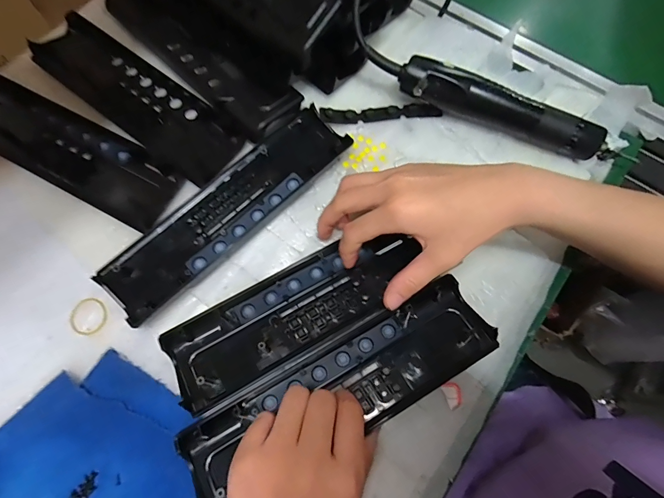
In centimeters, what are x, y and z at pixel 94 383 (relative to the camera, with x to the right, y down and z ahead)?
(-18.2, 10.3, 28.0)

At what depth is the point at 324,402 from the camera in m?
0.23

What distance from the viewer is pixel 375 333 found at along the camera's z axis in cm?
30.3

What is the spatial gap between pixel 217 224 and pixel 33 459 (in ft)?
0.72

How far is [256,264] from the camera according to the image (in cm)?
32.7

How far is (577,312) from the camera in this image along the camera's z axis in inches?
36.53

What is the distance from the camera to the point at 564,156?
355 millimetres

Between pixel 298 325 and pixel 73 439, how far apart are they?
18.6 centimetres

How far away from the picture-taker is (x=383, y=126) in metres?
0.37

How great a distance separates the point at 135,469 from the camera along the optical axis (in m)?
0.27

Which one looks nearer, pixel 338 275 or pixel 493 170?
pixel 493 170

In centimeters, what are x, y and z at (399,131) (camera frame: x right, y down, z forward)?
(6.7, -11.8, 36.8)

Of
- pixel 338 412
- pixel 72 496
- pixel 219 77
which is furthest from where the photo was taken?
pixel 219 77

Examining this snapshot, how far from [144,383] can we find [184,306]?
66 mm

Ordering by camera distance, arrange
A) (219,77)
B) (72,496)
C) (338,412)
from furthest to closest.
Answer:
(219,77)
(72,496)
(338,412)

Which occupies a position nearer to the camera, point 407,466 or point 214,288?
point 407,466

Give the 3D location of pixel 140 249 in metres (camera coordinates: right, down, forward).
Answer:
(-0.167, 0.001, 0.319)

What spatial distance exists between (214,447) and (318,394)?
0.10 m

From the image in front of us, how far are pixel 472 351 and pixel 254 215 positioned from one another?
21.9cm

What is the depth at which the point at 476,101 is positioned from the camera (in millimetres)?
349

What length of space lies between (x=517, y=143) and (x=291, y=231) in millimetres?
239

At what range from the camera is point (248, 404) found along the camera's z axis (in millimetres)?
284

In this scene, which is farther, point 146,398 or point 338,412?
point 146,398
